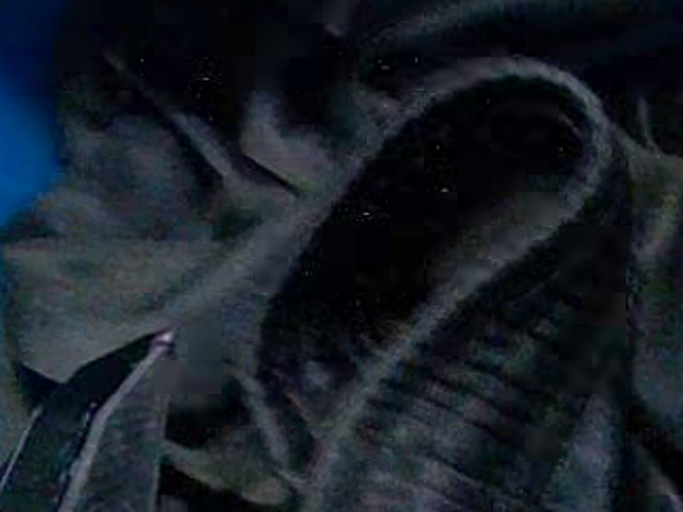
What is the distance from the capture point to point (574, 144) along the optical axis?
0.376 ft

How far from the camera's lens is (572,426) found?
0.12m

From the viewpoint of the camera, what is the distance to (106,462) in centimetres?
8.3

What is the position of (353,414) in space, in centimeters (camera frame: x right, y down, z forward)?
(0.1, 1.9, 10.0)

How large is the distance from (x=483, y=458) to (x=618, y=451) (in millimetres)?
18

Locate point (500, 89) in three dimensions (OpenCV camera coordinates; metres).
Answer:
(0.021, -0.022, 0.111)

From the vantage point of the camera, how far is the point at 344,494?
10.0 centimetres

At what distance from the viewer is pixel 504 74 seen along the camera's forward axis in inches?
4.29

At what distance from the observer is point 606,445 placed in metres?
0.12

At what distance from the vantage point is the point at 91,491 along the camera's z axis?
0.263 feet

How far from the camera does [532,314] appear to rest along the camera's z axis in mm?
117

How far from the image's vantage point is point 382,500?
0.10 meters

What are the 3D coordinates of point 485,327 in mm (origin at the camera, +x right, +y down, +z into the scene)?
(20, 10, 117)
